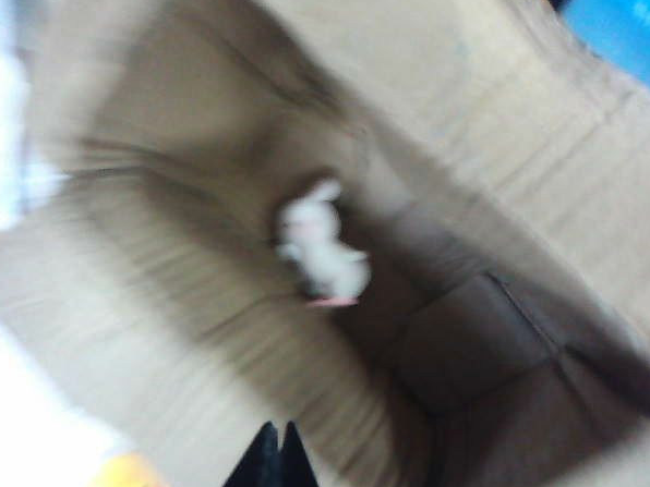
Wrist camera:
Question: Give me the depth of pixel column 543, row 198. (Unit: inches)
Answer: 5.5 inches.

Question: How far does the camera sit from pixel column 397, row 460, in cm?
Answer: 18.7 centimetres.

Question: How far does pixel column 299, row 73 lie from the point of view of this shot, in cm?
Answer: 24.7 centimetres.

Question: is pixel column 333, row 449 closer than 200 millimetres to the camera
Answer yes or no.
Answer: Yes.

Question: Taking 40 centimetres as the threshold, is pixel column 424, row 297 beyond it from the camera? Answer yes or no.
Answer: No.

